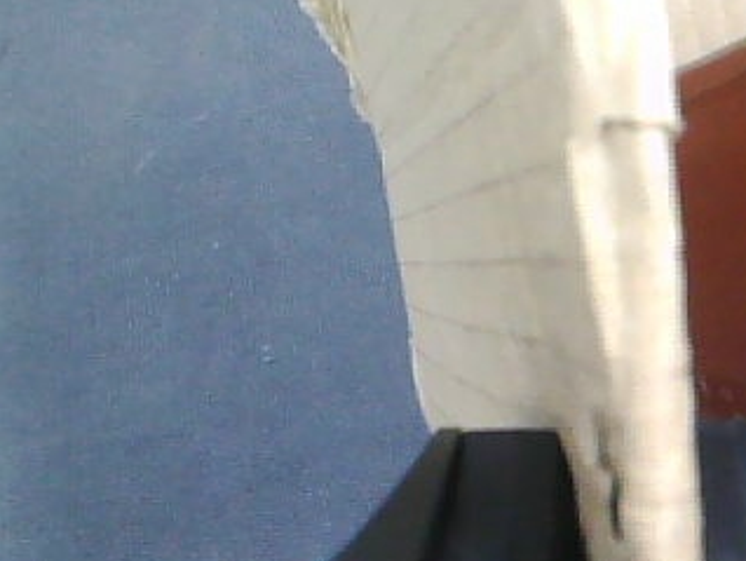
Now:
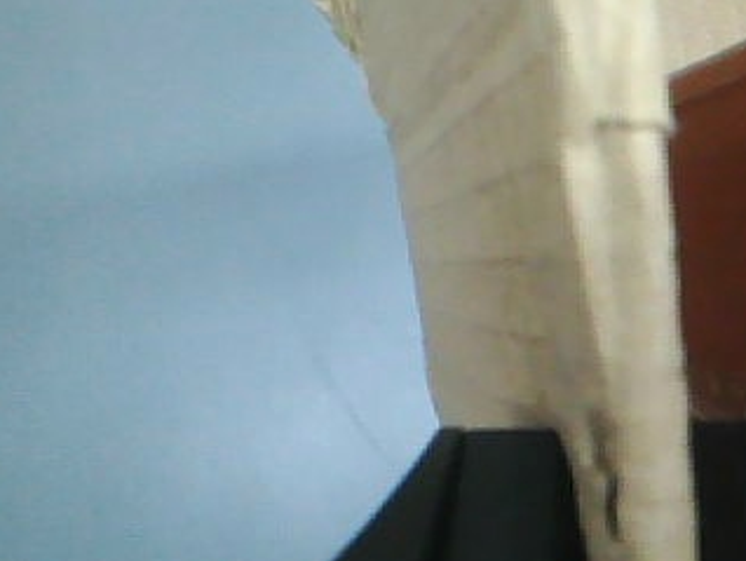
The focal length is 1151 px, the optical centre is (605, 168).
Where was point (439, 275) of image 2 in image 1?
[434, 270]
